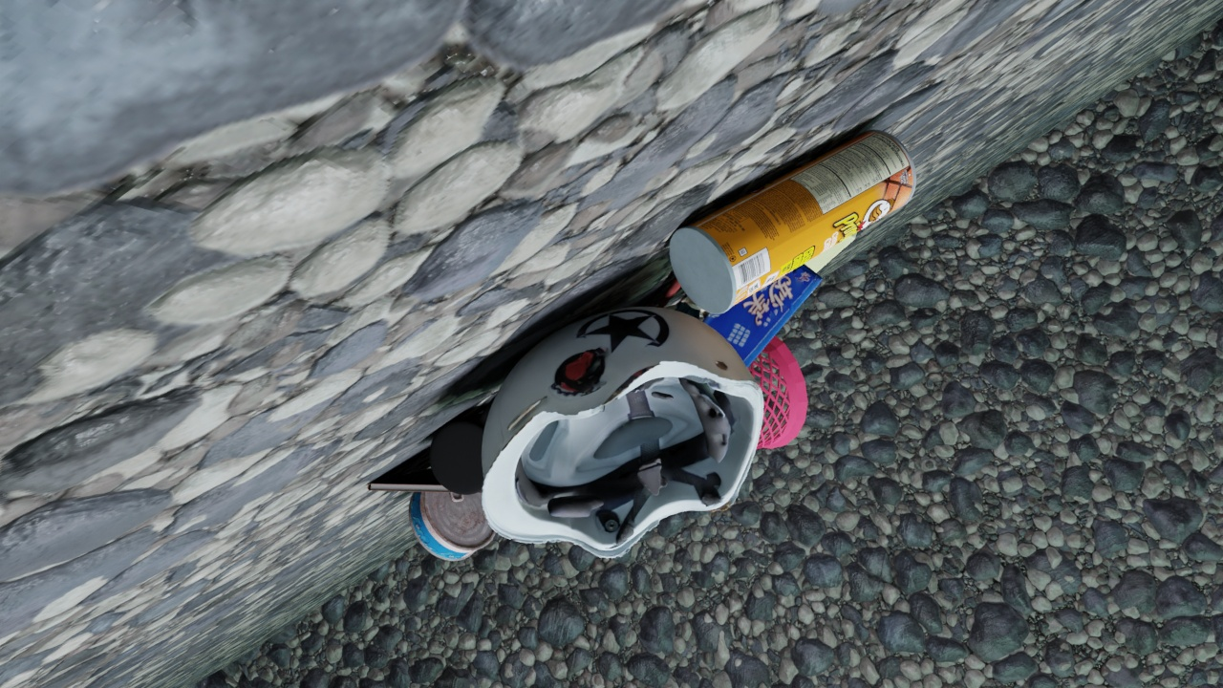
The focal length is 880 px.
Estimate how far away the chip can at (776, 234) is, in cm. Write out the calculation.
Edge pixels: (677, 282), (911, 163)
Physical span across the view: about 21.9 cm
Span in the image = sqrt((911 - 677)^2 + (282 - 163)^2) = 263 px
Depth = focal length * physical span / span in the image = 880 * 21.9 / 263 = 73.3 cm
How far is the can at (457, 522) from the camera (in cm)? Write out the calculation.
Edge pixels: (412, 529), (492, 529)
Physical span across the view: about 11.9 cm
Span in the image = 492 - 412 = 80 px
Depth = focal length * physical span / span in the image = 880 * 11.9 / 80 = 130.9 cm
